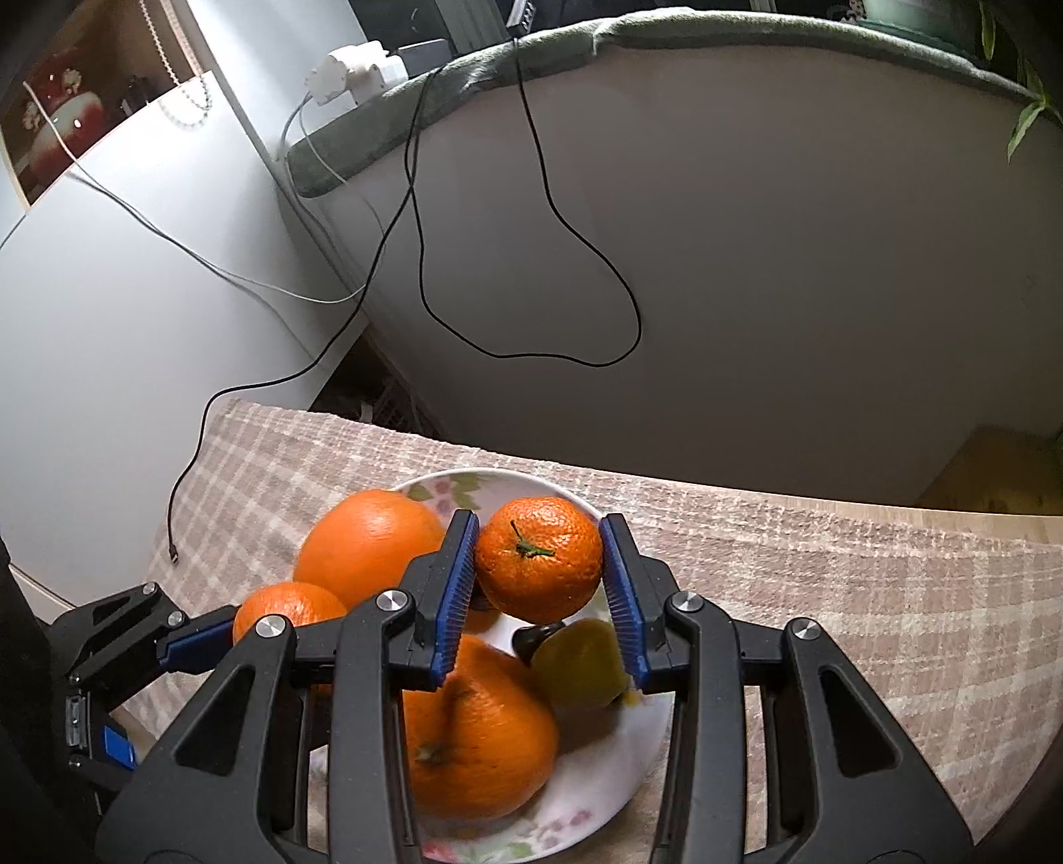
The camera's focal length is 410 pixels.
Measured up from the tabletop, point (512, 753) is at 0.055 m.
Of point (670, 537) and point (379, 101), point (379, 101) is higher.
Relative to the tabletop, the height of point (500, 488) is 0.032 m.
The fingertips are 0.061 m off the tabletop.
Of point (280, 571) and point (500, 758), point (500, 758) is higher.
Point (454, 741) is 0.063 m above the tabletop.
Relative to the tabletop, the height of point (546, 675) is 0.045 m.
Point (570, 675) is 0.046 m above the tabletop.
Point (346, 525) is 0.075 m above the tabletop.
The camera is 0.180 m above the tabletop.
